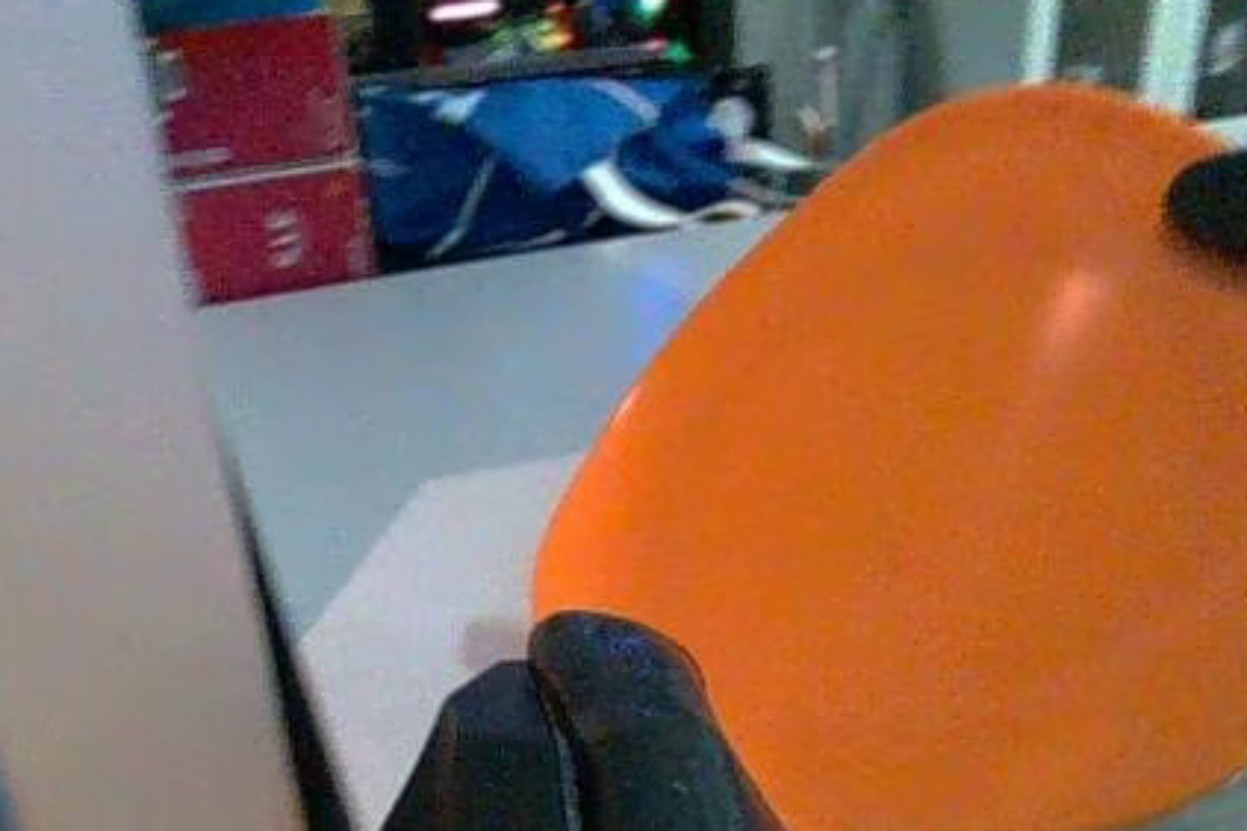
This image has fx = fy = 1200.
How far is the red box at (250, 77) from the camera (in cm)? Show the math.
Real size ~ 10.1 cm
Edges: (243, 24), (263, 167)
Size in the image = sqrt((263 - 243)**2 + (167 - 24)**2) = 144 px
Distance = focal length * real size / size in the image = 1200 * 10.1 / 144 = 84.2 cm
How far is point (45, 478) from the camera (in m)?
0.352
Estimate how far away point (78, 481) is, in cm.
35.5
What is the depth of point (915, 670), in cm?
31.1
